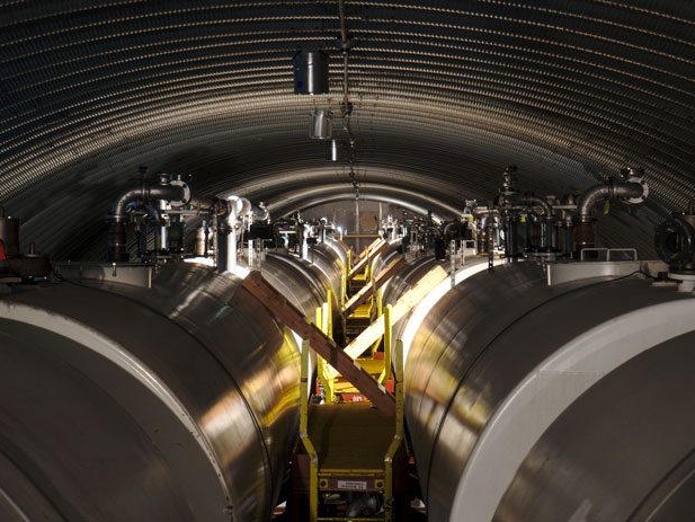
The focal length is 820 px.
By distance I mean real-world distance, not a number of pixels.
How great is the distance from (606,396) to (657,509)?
0.78 metres

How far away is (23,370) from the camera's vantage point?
301 cm

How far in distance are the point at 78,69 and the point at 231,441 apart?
5.04 m

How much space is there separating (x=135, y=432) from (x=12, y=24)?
4728 mm

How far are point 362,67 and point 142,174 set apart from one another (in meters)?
3.14

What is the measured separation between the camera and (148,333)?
14.2ft

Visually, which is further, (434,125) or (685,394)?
(434,125)

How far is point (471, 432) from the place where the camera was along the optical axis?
413 centimetres

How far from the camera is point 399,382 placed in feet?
22.6

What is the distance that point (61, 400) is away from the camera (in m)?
2.99

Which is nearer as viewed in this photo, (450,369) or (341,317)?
(450,369)

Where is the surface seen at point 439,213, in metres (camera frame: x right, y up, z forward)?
(3.41, 1.75, 30.16)

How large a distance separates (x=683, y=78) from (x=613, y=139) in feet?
8.45

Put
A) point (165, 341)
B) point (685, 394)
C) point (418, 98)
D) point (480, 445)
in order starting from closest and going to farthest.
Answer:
point (685, 394) → point (480, 445) → point (165, 341) → point (418, 98)

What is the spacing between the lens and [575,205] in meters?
7.70

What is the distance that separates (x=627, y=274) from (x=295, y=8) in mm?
4351

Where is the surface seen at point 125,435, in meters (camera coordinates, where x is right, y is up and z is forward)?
(-0.87, -0.68, 3.20)

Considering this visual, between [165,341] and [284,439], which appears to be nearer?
[165,341]

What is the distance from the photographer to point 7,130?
29.1 feet

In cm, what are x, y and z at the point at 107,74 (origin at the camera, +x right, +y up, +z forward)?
(-250, 193, 851)

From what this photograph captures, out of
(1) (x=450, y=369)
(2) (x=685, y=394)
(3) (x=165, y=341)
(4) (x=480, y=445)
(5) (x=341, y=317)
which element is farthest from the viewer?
(5) (x=341, y=317)

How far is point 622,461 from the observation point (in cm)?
269

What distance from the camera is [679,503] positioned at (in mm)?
2307
